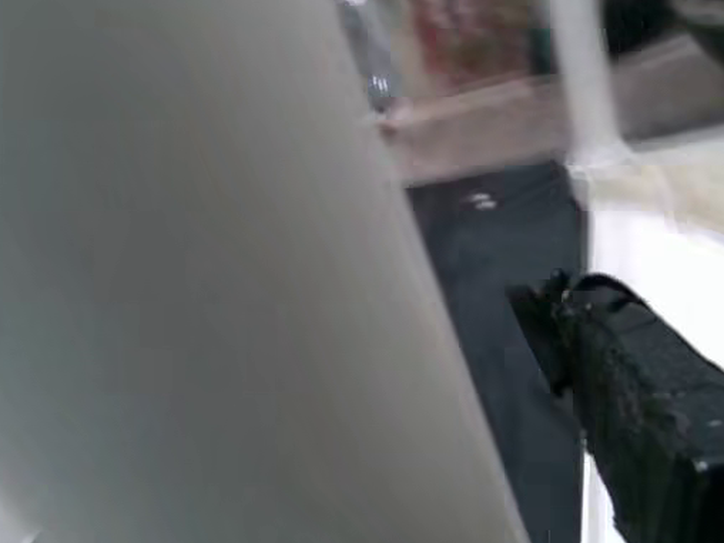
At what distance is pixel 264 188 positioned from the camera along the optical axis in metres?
0.055

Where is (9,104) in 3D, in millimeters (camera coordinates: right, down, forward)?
(-42, -20, 68)

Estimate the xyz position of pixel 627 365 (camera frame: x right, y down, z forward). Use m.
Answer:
(0.033, 0.012, 0.071)

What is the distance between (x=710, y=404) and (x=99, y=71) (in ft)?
0.260

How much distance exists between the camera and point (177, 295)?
0.177 ft

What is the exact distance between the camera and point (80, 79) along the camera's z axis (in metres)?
0.069

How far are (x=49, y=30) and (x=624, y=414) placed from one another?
0.268 ft

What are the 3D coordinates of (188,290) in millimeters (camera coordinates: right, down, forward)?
(-16, 2, 54)

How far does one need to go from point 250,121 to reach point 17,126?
0.102ft

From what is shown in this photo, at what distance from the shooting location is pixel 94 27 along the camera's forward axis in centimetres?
6.8

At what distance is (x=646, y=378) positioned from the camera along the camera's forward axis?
67mm

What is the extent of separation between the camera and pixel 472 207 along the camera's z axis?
465mm

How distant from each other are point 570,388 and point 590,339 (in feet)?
0.041

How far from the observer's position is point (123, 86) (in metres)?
0.066

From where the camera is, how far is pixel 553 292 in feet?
0.325

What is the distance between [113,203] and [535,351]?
7.2cm

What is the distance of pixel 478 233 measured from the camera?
1.405 feet
